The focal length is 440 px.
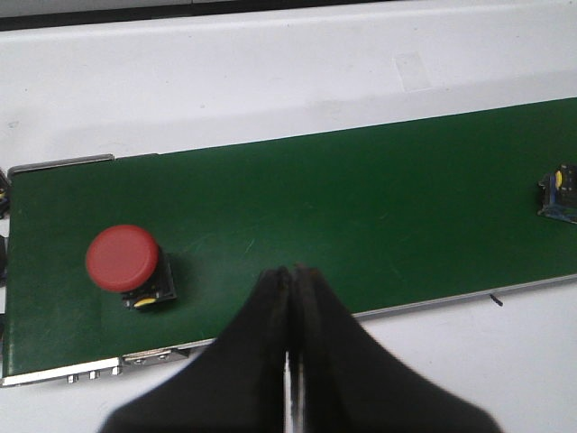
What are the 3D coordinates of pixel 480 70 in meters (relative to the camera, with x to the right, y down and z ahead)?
(0.206, -0.135, 0.480)

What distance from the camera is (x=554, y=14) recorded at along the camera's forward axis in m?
0.517

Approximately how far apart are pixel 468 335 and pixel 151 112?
35.4 centimetres

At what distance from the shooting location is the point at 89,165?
0.341 meters

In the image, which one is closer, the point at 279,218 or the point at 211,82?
the point at 279,218

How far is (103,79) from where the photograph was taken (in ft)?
1.474

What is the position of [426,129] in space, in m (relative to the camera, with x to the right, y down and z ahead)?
(0.114, -0.056, 0.369)

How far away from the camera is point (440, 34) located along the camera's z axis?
496 mm

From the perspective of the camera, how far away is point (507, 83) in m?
0.476

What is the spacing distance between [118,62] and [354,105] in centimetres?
24.7

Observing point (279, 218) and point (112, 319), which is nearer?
point (112, 319)

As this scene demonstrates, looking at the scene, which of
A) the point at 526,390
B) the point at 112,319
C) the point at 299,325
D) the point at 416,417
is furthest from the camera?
the point at 526,390

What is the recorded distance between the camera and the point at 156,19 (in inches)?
19.02

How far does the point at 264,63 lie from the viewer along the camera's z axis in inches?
18.46

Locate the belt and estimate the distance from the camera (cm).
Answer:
(361, 217), 33.8 cm

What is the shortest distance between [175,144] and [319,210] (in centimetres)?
17.0

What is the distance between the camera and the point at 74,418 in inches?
13.30

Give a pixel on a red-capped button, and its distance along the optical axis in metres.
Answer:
(123, 262), 0.259 metres

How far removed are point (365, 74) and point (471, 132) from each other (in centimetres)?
14.5
